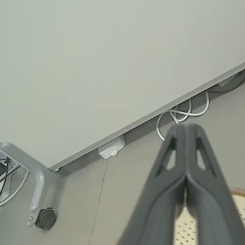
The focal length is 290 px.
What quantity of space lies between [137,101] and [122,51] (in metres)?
0.166

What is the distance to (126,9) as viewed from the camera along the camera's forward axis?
686 millimetres

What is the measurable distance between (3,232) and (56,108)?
56.1 cm

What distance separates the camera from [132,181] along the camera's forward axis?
0.857 metres

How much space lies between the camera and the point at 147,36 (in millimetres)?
723

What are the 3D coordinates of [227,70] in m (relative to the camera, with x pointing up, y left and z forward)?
(0.147, -0.291, 0.762)

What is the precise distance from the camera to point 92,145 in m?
0.986

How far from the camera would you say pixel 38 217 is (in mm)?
949

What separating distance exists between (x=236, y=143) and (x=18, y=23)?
604mm

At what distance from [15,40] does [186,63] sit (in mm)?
430

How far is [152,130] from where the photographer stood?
0.961 meters

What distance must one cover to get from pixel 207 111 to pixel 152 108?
0.166 meters

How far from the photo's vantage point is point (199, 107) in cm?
86.7

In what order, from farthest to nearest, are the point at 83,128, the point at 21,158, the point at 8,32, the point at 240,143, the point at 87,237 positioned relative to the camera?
the point at 21,158, the point at 83,128, the point at 87,237, the point at 8,32, the point at 240,143

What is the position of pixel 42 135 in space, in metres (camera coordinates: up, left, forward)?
(-0.039, 0.244, 0.969)

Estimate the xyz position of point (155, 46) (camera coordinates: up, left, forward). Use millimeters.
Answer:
(197, -82, 738)

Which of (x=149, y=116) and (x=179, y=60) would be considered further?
(x=149, y=116)

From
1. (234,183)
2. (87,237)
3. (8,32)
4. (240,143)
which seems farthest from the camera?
(87,237)

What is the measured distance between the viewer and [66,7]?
698 millimetres

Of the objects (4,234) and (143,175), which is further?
(4,234)

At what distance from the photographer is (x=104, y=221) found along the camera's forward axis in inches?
32.37

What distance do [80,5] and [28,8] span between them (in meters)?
0.119
